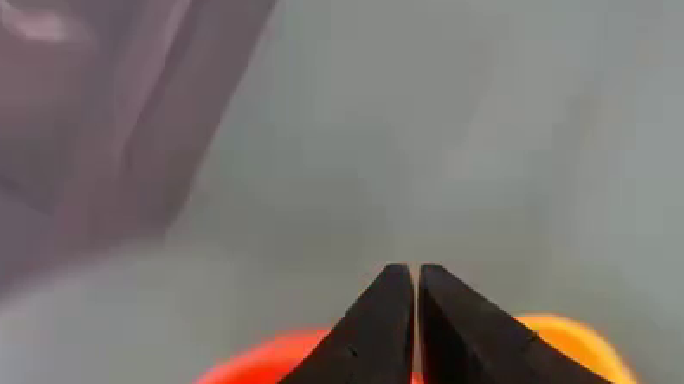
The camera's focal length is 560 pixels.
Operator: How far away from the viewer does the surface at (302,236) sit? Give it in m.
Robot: Roughly 0.186 metres
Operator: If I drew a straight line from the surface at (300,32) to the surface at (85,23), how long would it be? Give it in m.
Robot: Roughly 0.073 metres
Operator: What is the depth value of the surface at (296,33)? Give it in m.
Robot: Roughly 0.188 metres
